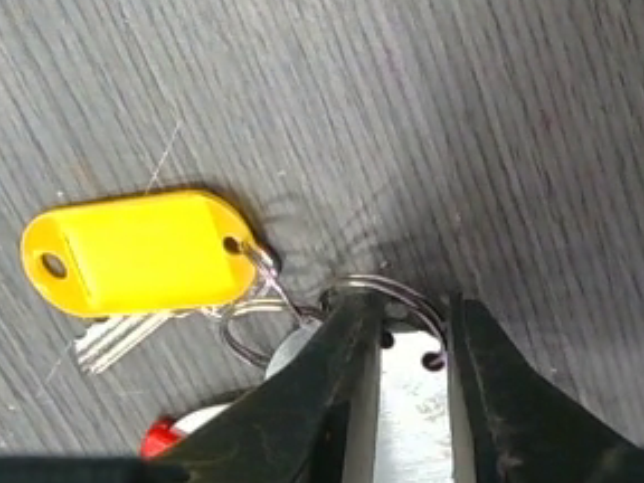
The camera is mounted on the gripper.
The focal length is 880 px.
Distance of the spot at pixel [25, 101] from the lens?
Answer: 15.7 centimeters
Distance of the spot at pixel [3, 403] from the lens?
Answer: 19.7 centimeters
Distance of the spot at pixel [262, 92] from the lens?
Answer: 14.3 centimeters
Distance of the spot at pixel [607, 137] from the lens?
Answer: 13.0 centimeters
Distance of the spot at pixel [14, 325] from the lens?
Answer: 18.5 centimeters
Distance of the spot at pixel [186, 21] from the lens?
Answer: 14.1 centimeters
